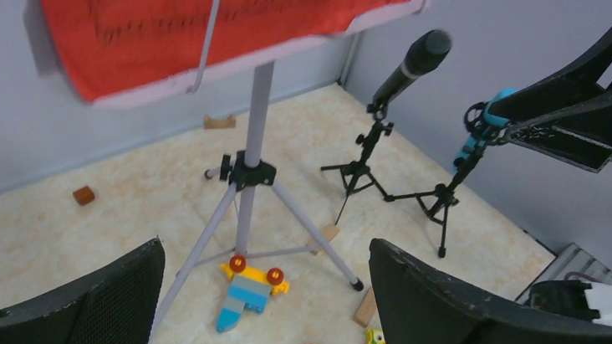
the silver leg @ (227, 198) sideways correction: Left 5.0 cm.
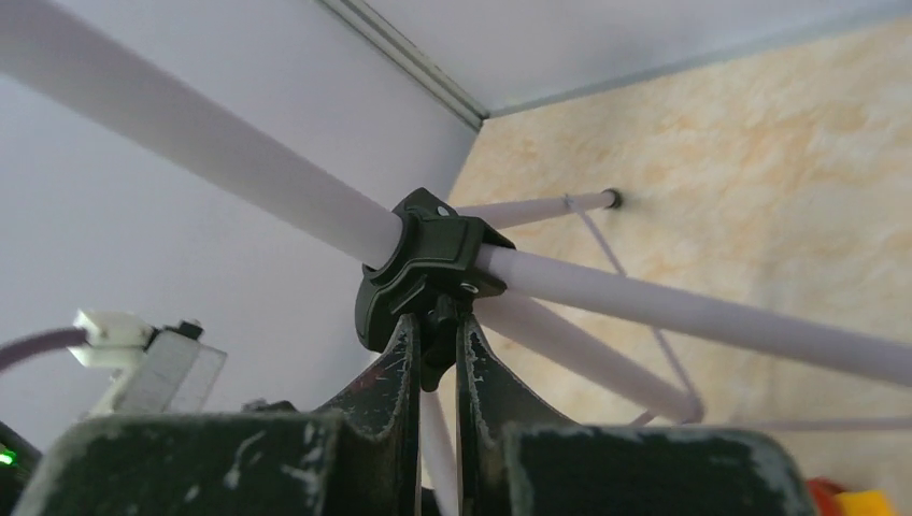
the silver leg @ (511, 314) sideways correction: Right 2.3 cm.
